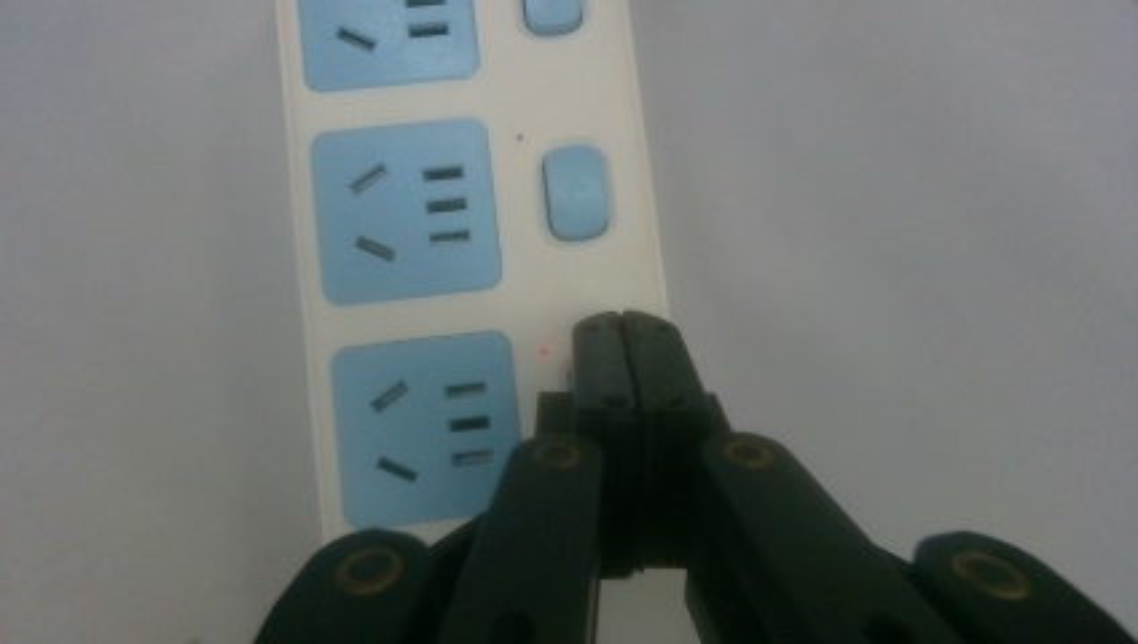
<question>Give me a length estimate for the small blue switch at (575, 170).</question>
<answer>18 millimeters</answer>
